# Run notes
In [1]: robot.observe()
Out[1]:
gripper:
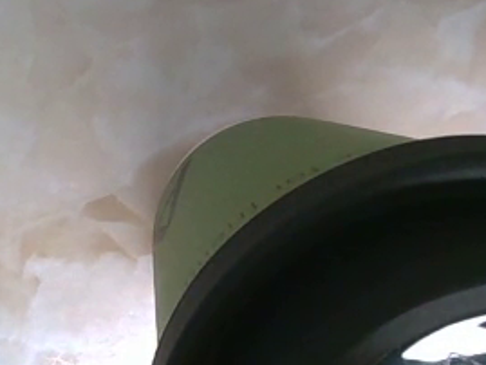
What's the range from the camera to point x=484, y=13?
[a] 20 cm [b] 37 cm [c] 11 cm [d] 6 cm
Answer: a
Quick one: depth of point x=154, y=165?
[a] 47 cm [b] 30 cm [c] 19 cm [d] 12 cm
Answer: c
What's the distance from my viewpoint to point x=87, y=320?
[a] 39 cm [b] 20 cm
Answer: b
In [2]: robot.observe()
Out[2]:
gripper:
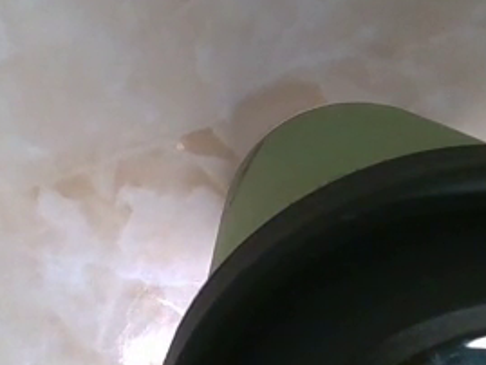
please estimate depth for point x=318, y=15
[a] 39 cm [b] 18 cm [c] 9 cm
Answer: b
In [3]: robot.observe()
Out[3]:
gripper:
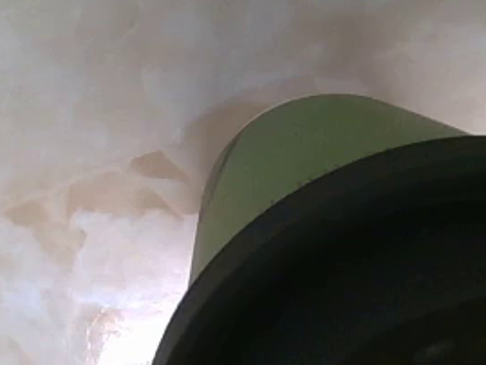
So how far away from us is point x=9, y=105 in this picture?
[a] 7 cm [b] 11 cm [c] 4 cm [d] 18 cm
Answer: d
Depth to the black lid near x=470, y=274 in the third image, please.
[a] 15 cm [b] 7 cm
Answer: b
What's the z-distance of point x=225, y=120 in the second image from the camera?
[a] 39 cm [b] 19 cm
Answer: b
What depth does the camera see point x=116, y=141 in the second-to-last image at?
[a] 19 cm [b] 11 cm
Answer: a
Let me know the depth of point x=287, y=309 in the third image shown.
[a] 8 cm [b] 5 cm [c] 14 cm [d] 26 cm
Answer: a
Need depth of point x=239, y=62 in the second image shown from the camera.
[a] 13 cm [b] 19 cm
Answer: b
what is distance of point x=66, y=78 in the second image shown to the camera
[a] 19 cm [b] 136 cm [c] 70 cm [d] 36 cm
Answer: a
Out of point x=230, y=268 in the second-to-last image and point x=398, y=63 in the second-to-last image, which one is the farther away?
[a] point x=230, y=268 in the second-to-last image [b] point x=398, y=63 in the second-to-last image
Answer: b
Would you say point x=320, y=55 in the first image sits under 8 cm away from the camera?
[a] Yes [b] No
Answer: b
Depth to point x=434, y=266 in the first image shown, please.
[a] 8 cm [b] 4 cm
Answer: a
